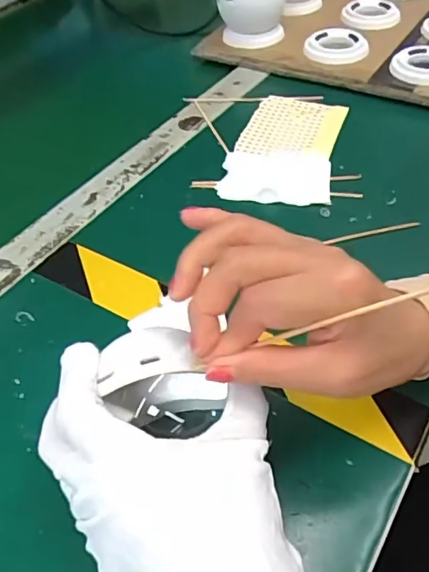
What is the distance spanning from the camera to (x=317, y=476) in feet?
0.933

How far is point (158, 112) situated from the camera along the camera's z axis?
91.5 centimetres

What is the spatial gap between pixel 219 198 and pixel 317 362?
25.6cm

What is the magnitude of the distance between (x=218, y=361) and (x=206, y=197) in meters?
0.250

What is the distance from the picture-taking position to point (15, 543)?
0.906 feet

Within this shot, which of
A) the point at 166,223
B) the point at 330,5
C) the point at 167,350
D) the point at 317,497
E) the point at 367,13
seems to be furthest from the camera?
the point at 330,5

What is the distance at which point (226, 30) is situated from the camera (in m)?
0.660

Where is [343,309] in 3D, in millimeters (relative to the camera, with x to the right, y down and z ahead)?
(52, 9, 211)

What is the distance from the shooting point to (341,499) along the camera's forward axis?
0.276 m

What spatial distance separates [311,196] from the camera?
0.439 meters

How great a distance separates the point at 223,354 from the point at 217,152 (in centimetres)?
30.4

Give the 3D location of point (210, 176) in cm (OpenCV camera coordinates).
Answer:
(-0.3, -9.6, 46.9)

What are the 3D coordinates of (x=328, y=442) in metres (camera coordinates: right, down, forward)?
(0.064, 0.088, 0.292)

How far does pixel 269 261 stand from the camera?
223 mm

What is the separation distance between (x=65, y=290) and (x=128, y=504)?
0.211m

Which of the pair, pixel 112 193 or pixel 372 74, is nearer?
pixel 112 193

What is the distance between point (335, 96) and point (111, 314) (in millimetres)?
351

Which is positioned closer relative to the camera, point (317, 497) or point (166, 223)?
point (317, 497)

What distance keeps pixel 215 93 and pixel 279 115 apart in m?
0.089

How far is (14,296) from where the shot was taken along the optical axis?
0.396 meters

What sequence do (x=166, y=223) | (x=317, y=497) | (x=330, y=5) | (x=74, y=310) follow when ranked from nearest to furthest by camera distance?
(x=317, y=497) → (x=74, y=310) → (x=166, y=223) → (x=330, y=5)

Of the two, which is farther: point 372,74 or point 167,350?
point 372,74

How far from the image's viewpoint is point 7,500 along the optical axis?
0.961ft
